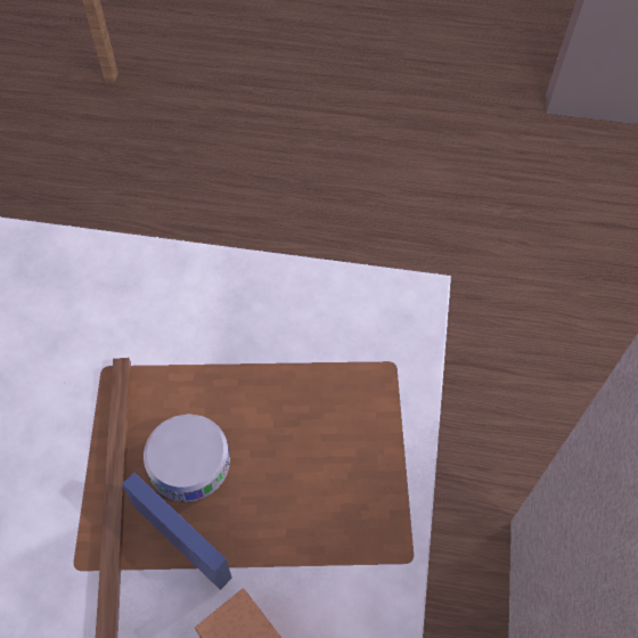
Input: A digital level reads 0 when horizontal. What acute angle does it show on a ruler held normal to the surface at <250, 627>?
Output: about 90°
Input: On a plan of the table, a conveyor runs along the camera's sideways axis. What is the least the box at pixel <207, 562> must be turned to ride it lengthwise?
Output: about 41°
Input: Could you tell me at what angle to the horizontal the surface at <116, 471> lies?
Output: about 1°
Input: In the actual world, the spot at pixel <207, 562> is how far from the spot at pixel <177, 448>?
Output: about 13 cm
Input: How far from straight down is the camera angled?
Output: about 33°
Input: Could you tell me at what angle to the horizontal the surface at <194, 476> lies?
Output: about 0°
